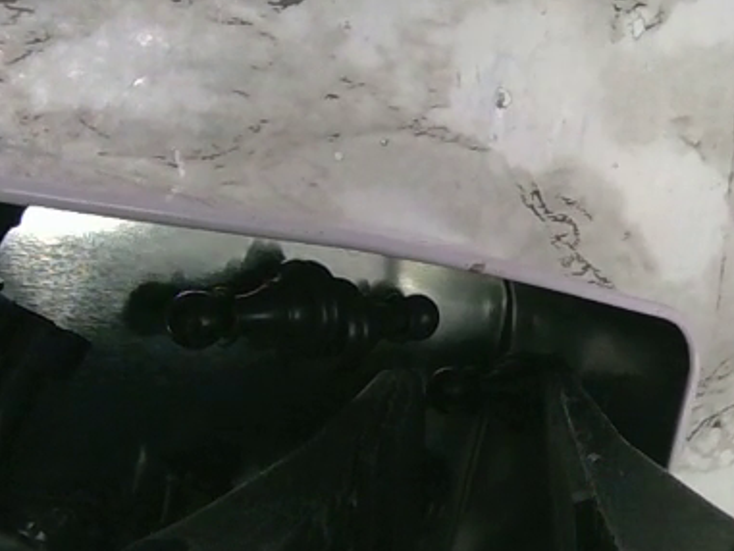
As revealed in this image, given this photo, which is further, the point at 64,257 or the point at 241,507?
the point at 64,257

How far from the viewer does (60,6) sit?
0.119m

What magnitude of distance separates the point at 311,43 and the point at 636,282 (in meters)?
0.095

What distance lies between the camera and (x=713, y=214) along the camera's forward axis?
19.7cm

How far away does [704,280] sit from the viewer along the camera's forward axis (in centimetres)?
20.1

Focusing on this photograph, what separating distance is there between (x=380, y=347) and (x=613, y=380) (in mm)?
43

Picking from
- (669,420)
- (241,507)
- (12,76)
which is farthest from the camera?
(669,420)

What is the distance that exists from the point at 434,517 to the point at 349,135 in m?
0.073

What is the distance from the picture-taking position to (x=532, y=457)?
0.153 meters

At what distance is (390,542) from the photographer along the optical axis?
111 millimetres

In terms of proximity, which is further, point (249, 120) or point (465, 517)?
point (465, 517)

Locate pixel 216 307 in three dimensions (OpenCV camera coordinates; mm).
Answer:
(-21, 5, 127)

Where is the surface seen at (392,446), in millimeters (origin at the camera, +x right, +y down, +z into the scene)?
(4, 23, 115)

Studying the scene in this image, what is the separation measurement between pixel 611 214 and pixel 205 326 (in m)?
0.096

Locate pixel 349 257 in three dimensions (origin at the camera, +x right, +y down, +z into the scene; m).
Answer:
(-0.002, -0.003, 0.142)

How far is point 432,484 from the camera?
0.157 meters

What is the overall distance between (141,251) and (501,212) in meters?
0.070

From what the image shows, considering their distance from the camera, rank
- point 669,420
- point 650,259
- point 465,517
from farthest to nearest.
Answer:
point 650,259, point 465,517, point 669,420

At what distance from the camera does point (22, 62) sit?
0.387ft

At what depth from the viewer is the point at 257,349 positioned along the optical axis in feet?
0.441

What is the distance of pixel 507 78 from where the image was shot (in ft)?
0.517

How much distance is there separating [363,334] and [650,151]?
0.283 ft

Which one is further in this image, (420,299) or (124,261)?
(420,299)
